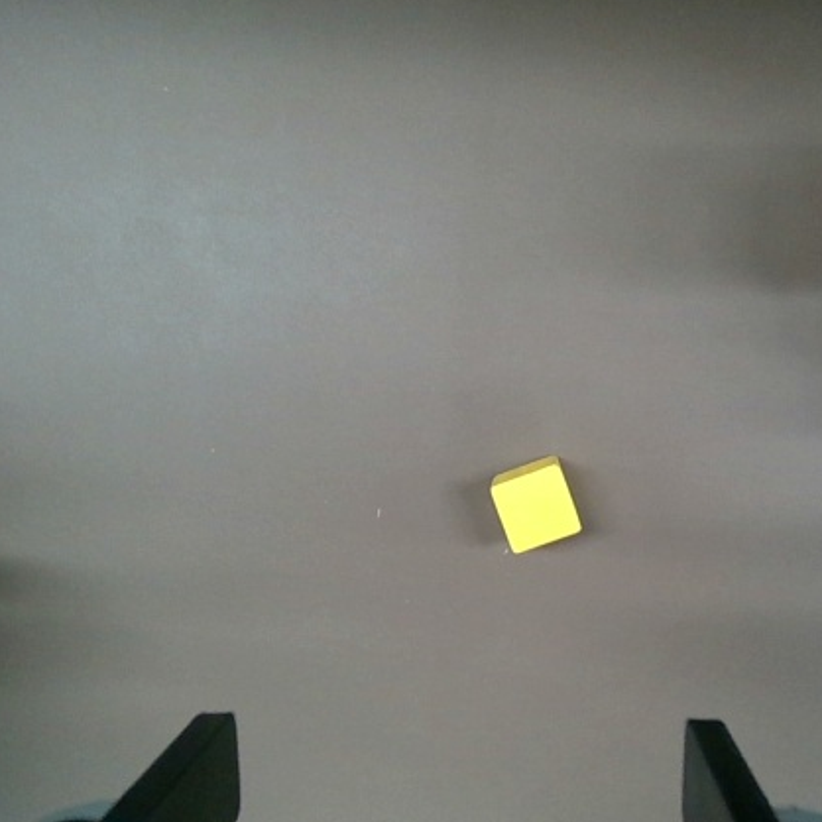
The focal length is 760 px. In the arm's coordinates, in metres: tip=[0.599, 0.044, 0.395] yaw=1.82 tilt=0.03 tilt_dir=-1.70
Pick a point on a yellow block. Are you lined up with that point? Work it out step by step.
Yellow block: at (533, 498)
Going straight down, the gripper lands at: (512, 496)
Error right in the picture ~ 0.014 m
Error up in the picture ~ -0.002 m
Picture right, in the arm's axes = (cos(yaw), sin(yaw)) = (cos(1.82), sin(1.82)) = (-0.247, 0.969)
Picture up, in the arm's axes = (-sin(yaw), cos(yaw)) = (-0.969, -0.247)
Move = error right * picture right + error up * picture up = 0.014 * (-0.247, 0.969) + (-0.002) * (-0.969, -0.247) = (-0.002, 0.014) m
Target = tip + move = (0.599, 0.044) + (-0.002, 0.014) = (0.597, 0.058) m
Length of the move = sqrt((-0.002)**2 + 0.014**2) = 0.014 m
Lined up (within 0.02 m)? 0.014 < 0.02, so yes
